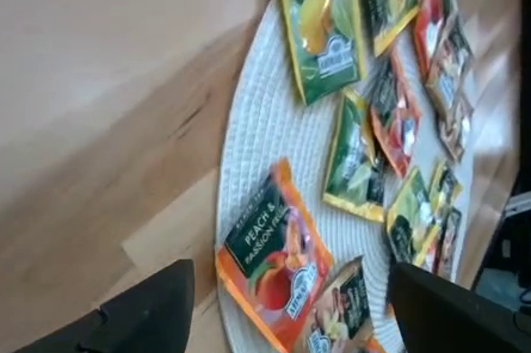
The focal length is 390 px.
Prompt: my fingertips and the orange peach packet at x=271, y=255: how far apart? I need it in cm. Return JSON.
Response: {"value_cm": 6.8}

